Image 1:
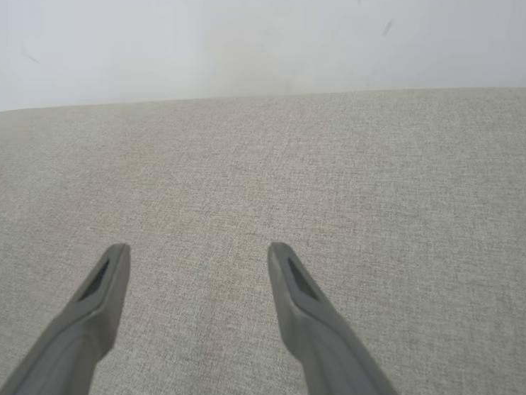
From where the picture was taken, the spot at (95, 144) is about 31.3 centimeters away.
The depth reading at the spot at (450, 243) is 18.7 centimeters.
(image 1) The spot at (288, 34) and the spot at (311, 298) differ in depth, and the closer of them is the spot at (311, 298).
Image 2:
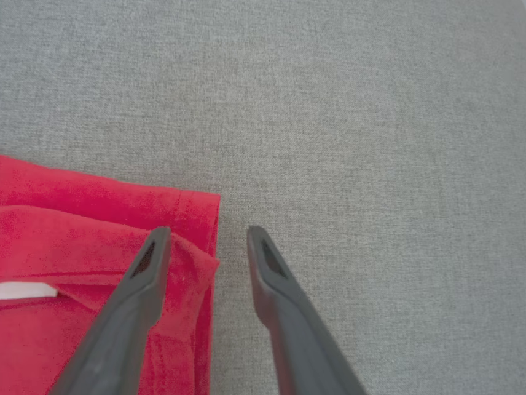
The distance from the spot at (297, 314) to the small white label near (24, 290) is 11.9 centimeters.
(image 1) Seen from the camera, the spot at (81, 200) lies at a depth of 24.8 centimeters.
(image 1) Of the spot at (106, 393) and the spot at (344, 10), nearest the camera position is the spot at (106, 393).
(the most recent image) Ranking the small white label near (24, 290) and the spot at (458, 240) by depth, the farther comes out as the spot at (458, 240).
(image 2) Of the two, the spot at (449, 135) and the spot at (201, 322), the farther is the spot at (449, 135).
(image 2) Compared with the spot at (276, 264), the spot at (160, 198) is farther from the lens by 4.4 centimeters.
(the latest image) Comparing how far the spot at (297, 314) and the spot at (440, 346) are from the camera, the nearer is the spot at (297, 314).
